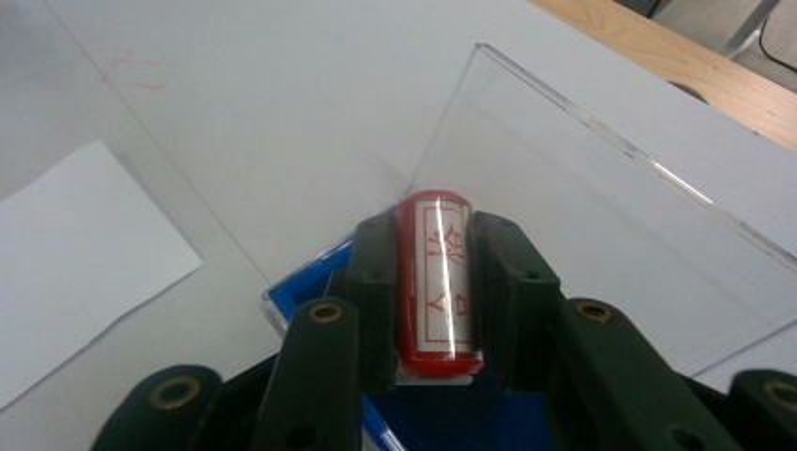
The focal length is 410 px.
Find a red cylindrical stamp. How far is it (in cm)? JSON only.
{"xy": [438, 342], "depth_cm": 8.4}
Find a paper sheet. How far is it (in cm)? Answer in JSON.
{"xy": [94, 252], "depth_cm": 20.2}
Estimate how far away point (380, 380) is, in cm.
7.7
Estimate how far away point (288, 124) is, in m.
0.255
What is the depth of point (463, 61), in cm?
29.5
